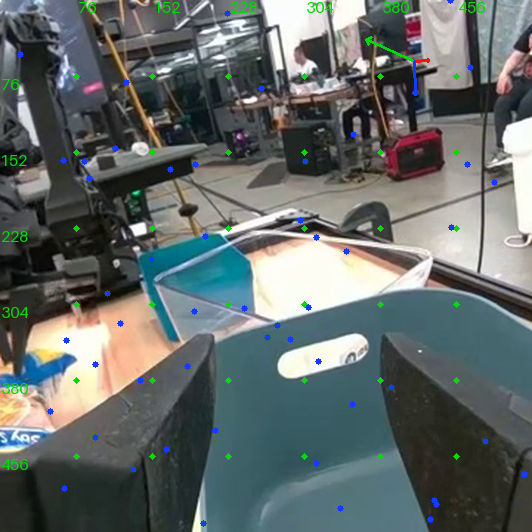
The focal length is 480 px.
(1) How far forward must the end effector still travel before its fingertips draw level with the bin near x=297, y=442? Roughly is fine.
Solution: about 0.17 m
